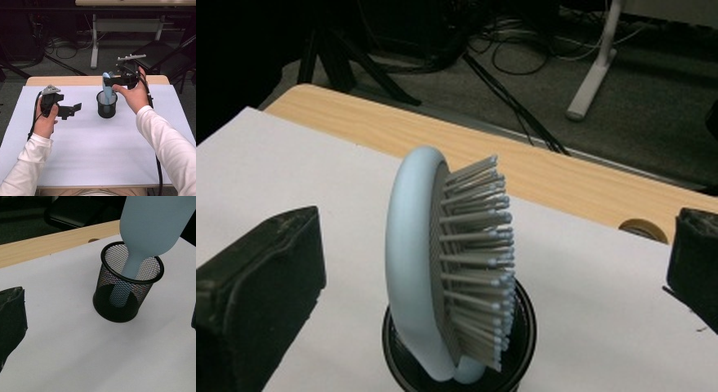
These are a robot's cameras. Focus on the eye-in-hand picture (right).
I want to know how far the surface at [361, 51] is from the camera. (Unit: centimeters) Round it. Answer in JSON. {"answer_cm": 143}
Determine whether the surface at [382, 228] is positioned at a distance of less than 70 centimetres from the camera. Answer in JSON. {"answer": true}
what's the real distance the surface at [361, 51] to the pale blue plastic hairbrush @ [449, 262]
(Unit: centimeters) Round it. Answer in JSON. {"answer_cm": 150}
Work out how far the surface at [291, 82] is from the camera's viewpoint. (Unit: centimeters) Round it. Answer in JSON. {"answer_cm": 157}
